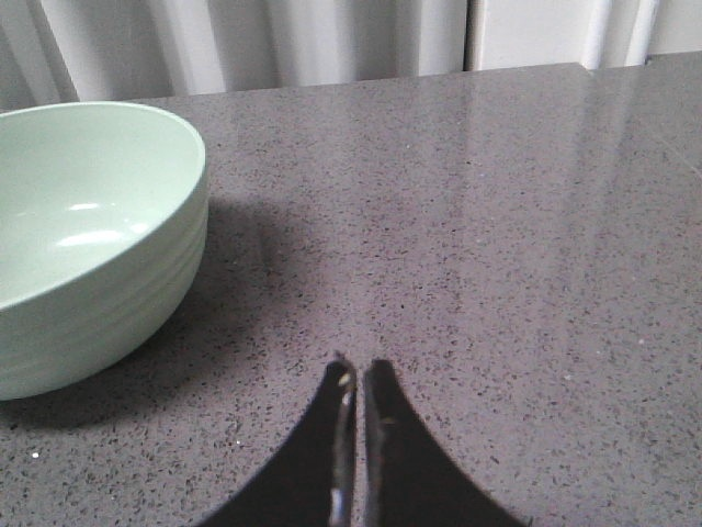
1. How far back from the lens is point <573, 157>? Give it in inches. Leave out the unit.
17.2
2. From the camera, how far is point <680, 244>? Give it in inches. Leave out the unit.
13.5
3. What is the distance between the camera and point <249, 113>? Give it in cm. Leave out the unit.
54.5
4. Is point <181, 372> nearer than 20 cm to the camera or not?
no
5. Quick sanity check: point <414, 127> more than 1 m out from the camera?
no
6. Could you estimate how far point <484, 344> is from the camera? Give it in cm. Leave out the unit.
28.9
